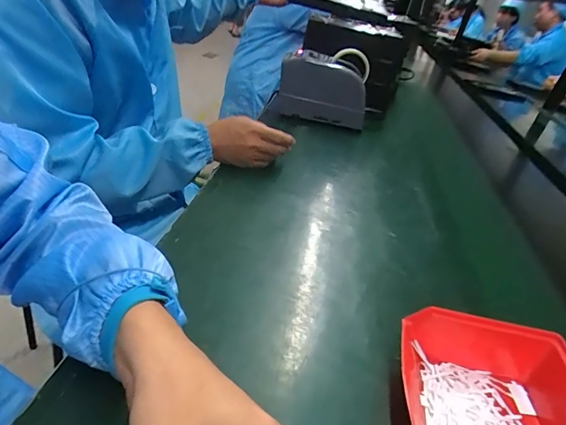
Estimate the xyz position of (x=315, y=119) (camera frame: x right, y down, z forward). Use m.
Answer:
(0.077, -0.219, 0.911)

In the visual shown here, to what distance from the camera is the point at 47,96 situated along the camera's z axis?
468 millimetres

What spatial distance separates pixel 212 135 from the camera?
62.6 cm

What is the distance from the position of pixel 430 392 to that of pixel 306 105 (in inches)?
27.60

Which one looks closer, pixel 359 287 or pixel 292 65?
pixel 359 287

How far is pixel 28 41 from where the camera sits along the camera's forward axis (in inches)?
17.27

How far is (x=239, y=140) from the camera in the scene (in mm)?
622

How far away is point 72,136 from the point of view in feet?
1.71

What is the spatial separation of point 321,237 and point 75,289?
315 millimetres

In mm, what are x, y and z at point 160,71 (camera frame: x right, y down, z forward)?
(-222, -255, 698)

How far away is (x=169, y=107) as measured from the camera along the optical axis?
0.71 meters

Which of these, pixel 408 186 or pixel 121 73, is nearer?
pixel 121 73

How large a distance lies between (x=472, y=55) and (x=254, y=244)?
7.709 feet

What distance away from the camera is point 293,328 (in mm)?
377

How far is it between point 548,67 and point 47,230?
2.59 meters

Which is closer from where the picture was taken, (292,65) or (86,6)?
(86,6)

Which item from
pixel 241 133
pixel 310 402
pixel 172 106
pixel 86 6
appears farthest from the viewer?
pixel 172 106

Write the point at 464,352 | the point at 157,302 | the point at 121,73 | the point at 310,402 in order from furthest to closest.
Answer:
the point at 121,73, the point at 464,352, the point at 310,402, the point at 157,302

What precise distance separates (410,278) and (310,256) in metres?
0.12

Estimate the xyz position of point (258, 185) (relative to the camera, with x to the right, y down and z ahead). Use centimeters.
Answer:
(-4.0, -4.5, 63.7)

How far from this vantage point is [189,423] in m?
0.19

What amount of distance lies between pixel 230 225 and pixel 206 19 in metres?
0.68

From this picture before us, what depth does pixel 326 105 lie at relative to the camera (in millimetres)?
860
